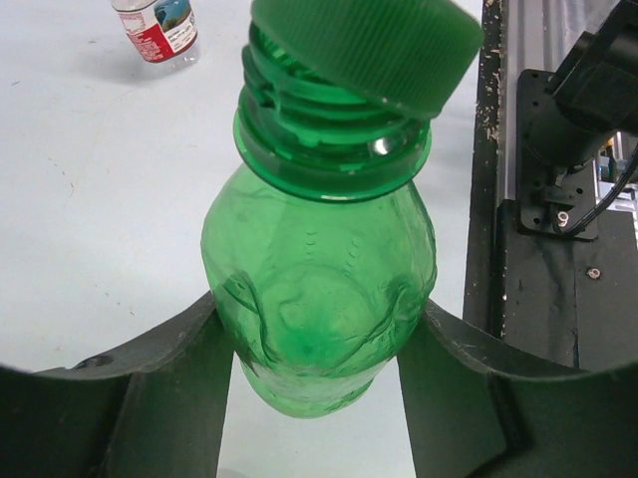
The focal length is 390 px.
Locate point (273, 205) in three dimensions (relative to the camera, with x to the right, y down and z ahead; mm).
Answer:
(-10, -7, 79)

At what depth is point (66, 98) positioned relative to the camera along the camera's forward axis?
0.438 meters

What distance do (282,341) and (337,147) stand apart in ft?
0.151

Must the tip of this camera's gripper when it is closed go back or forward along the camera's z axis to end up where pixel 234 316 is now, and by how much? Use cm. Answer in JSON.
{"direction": "back", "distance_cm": 5.4}

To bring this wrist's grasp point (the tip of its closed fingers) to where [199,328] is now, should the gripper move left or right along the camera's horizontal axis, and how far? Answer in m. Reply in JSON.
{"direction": "left", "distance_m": 0.029}

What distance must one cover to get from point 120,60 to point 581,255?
0.539 m

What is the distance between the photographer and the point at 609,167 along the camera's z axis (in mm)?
389

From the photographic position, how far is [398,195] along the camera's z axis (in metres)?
0.083

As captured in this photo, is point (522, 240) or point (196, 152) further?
point (196, 152)

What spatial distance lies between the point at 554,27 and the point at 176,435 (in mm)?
583

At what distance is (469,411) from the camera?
7.4cm

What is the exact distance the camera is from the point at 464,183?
1.274ft

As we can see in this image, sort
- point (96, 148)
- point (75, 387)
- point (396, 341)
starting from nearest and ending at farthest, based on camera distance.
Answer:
point (75, 387), point (396, 341), point (96, 148)

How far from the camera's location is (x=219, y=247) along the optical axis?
9.2 cm

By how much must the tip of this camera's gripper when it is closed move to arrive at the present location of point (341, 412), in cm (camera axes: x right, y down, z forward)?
(1.7, 11.7, 15.7)

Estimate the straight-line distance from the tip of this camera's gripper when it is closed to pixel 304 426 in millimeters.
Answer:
198

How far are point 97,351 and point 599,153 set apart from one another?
515 millimetres

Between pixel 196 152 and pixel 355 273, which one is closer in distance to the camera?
pixel 355 273

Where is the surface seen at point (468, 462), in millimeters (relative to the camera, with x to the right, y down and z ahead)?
(29, 44, 77)

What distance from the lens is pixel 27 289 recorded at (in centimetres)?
35.1

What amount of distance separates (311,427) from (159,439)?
25.2 cm

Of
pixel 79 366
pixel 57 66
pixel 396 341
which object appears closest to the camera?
pixel 79 366

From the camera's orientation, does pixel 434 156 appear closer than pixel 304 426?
No

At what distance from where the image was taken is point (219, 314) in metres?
0.115

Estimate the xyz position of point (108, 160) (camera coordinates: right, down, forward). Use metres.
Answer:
(-0.224, -0.085, 0.404)

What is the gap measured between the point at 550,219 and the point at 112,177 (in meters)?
0.430

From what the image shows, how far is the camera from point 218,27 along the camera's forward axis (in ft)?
1.567
